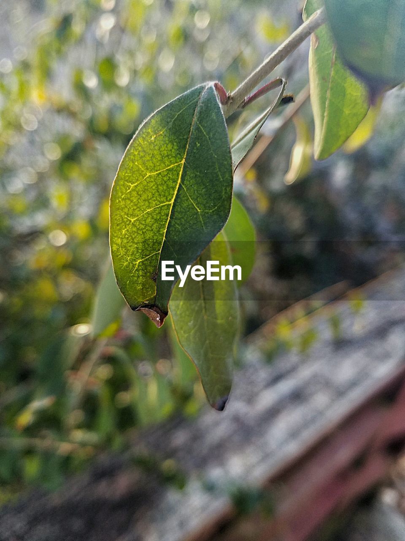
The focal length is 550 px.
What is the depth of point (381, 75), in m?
0.12
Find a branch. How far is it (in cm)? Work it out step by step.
Location: (273, 61)
Edge pixels: (223, 111), (324, 11)
Apparent size = √((324 - 223)² + (111 - 11)²) = 142 px
Real size ≈ 3.2 cm
Distance = focal length · real size / apparent size = 550 · 3.2 / 142 = 12.4 cm
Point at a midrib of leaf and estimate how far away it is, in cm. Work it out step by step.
Location: (179, 176)
Edge pixels: (155, 295), (205, 88)
Apparent size = √((205 - 155)² + (295 - 88)²) = 213 px
Real size ≈ 4.8 cm
Distance = focal length · real size / apparent size = 550 · 4.8 / 213 = 12.4 cm
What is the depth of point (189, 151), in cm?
12.6
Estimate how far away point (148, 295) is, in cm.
12.4
